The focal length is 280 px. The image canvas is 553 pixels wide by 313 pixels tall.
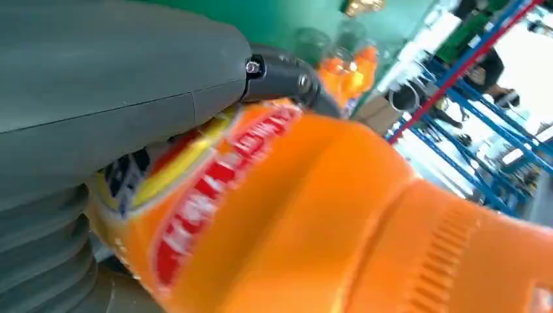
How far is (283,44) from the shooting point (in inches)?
15.57

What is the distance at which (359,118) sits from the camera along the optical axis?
0.988 m
